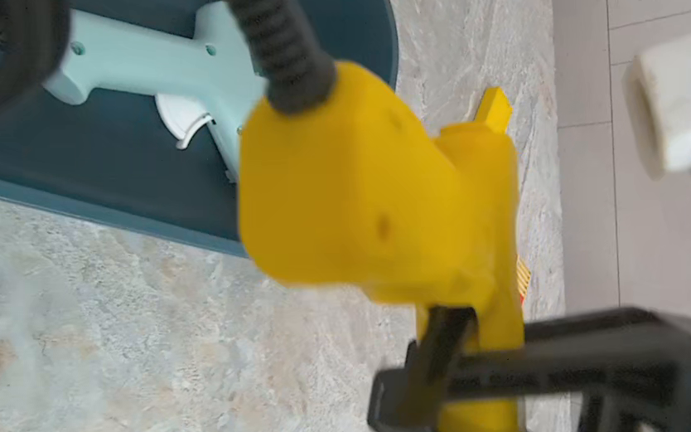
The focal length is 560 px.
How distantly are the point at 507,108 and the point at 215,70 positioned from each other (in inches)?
12.06

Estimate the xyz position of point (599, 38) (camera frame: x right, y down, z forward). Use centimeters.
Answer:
(30.4, -19.7, 62.5)

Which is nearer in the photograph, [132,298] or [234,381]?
[132,298]

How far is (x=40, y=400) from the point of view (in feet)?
0.855

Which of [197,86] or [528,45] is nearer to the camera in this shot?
[197,86]

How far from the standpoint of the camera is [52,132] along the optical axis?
10.21 inches

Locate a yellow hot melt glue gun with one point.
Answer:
(365, 196)

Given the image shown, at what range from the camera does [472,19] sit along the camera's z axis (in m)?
0.485

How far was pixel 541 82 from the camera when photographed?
57.5 centimetres

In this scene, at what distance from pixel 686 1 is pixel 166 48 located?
55.5 centimetres

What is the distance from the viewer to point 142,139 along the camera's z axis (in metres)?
0.286

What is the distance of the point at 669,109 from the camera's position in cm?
14.1

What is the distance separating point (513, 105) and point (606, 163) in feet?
0.594

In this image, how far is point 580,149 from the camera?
0.654m

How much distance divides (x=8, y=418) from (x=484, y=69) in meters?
0.413

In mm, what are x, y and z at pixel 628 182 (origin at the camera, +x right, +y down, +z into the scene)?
(336, -36, 614)

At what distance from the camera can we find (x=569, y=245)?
0.673m

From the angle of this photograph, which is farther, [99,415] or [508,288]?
[99,415]
